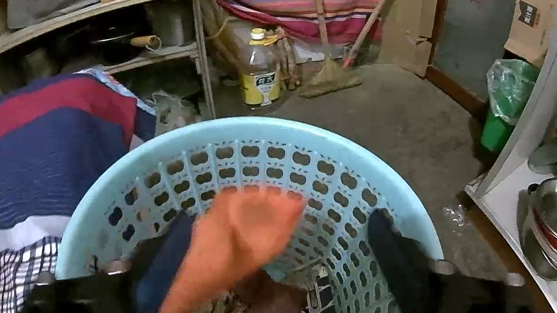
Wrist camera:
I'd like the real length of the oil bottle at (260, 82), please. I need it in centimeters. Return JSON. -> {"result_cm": 31.4}
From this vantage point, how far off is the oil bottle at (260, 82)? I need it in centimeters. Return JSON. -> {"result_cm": 103.0}
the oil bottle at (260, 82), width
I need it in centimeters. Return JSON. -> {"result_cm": 13.3}
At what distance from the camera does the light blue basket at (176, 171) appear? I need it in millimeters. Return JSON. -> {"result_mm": 231}
